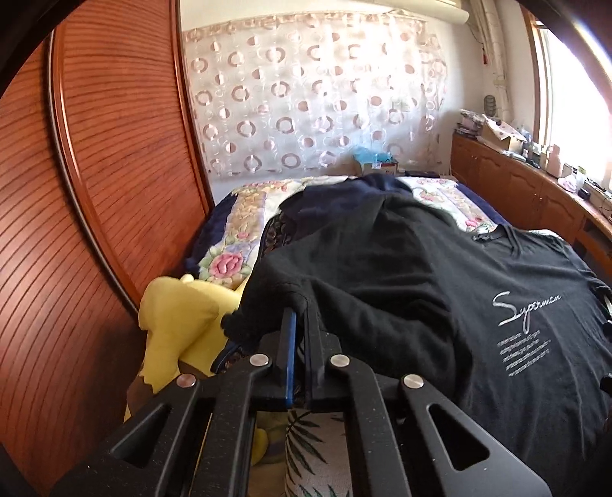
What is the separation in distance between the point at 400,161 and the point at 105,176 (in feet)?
6.731

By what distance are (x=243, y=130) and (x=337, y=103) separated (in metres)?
0.782

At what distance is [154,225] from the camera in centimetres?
65.8

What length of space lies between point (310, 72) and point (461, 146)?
1.436 metres

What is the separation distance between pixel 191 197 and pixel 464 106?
232.3 centimetres

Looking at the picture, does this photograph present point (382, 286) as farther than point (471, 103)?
No

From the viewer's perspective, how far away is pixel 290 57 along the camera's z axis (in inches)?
51.68

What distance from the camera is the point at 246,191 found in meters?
1.178

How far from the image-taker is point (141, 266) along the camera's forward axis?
1.900ft

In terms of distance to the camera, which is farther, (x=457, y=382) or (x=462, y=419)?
(x=457, y=382)

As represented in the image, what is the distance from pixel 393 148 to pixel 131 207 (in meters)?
1.928

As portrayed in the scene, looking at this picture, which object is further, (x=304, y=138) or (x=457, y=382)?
(x=304, y=138)

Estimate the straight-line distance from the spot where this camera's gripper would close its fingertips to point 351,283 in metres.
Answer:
0.074

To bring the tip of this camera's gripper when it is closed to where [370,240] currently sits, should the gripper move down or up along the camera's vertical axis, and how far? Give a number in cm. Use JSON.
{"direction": "up", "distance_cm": 5.1}

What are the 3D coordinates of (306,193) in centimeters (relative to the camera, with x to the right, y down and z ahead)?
(0.7, -8.6, 30.8)

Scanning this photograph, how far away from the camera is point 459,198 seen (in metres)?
1.070

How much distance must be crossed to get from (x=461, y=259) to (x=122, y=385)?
761mm

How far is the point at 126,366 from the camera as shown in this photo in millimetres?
459

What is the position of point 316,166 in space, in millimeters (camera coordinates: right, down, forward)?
(127, -759, 1880)

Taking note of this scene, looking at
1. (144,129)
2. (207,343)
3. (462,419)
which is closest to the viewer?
(462,419)

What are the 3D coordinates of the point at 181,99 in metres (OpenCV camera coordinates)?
(-0.510, -0.678, 0.749)

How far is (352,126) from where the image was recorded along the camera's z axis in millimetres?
1676

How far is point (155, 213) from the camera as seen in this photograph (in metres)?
0.662

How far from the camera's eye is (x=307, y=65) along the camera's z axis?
1.357 meters

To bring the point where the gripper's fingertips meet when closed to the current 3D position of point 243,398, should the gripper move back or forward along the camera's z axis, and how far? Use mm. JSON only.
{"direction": "back", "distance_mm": 72}

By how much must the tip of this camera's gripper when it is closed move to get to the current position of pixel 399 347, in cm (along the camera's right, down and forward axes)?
(6.2, 2.1, 0.2)

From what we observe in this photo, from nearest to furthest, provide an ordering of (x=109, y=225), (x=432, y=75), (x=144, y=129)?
(x=109, y=225)
(x=144, y=129)
(x=432, y=75)
